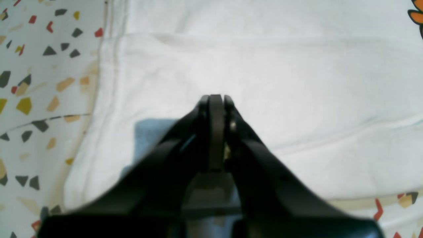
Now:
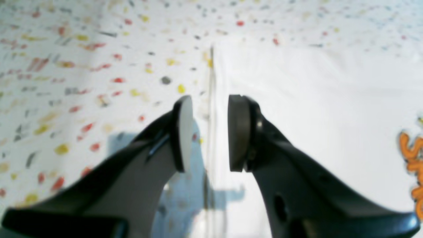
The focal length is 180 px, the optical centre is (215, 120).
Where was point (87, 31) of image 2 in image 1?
out of view
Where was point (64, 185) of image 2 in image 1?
out of view
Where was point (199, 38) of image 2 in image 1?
out of view
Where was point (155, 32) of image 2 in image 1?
out of view
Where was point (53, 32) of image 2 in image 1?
out of view
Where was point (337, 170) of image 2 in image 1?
[325, 46]
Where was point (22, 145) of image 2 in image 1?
out of view
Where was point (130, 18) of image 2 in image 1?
out of view
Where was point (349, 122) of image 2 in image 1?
out of view
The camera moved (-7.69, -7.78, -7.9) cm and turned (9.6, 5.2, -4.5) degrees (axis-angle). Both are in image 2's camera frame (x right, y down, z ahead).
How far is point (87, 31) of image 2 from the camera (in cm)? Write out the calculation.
Match in image 1: out of view, so can't triangulate
Estimated depth ≈ 25.1 cm
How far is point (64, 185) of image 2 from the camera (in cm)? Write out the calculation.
Match in image 1: out of view, so can't triangulate
Estimated depth ≈ 17.5 cm
